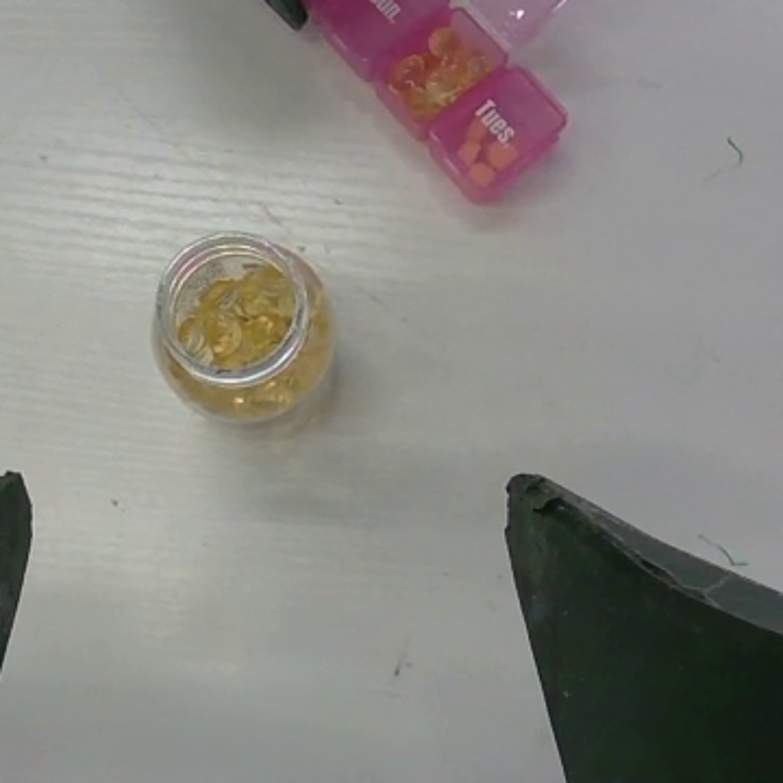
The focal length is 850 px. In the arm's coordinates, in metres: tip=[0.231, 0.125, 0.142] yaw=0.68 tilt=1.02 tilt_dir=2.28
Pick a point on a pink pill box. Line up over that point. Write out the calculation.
Pink pill box: at (438, 57)
Going straight down, the gripper lands at: (290, 498)
Offset right in the picture ≈ 0.049 m
Offset up in the picture ≈ 0.144 m
Picture right, in the arm's axes = (cos(yaw), sin(yaw)) = (cos(0.68), sin(0.68)) = (0.778, 0.629)
Picture up, in the arm's axes = (-sin(yaw), cos(yaw)) = (-0.629, 0.778)
Move = offset right × picture right + offset up × picture up = 0.049 × (0.778, 0.629) + 0.144 × (-0.629, 0.778) = (-0.052, 0.143) m
Goal = tip + move = (0.231, 0.125) + (-0.052, 0.143) = (0.179, 0.268) m
Length of the move = √((-0.052)² + 0.143²) = 0.152 m
Already lined up (within 0.02 m)? 0.152 ≥ 0.02, so no
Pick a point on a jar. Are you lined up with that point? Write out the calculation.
Jar: at (244, 318)
Going straight down, the gripper lands at: (290, 498)
Offset right in the picture ≈ -0.009 m
Offset up in the picture ≈ 0.043 m
Picture right, in the arm's axes = (cos(yaw), sin(yaw)) = (cos(0.68), sin(0.68)) = (0.778, 0.629)
Picture up, in the arm's axes = (-sin(yaw), cos(yaw)) = (-0.629, 0.778)
Move = offset right × picture right + offset up × picture up = -0.009 × (0.778, 0.629) + 0.043 × (-0.629, 0.778) = (-0.034, 0.028) m
Goal = tip + move = (0.231, 0.125) + (-0.034, 0.028) = (0.197, 0.153) m
Length of the move = √((-0.034)² + 0.028²) = 0.044 m
Lined up (within 0.02 m)? 0.044 ≥ 0.02, so no
